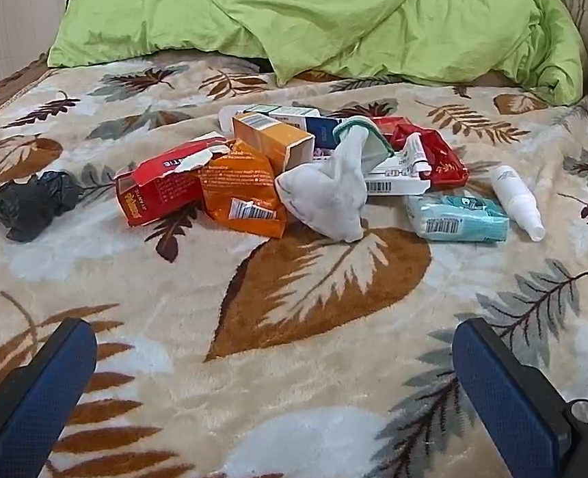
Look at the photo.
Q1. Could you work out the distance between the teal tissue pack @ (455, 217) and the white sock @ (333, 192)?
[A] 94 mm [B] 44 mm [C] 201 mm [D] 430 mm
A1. [A] 94 mm

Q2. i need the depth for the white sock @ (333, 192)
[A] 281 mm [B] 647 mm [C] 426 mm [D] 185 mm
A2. [A] 281 mm

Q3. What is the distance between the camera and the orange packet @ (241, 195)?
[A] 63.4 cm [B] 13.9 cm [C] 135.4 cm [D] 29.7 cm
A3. [D] 29.7 cm

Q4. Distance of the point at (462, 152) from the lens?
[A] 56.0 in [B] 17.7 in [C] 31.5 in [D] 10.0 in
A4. [B] 17.7 in

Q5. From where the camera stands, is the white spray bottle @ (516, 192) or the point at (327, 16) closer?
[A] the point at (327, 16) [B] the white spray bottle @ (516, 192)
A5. [B] the white spray bottle @ (516, 192)

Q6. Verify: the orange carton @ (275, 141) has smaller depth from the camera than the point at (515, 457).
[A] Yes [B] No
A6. [B] No

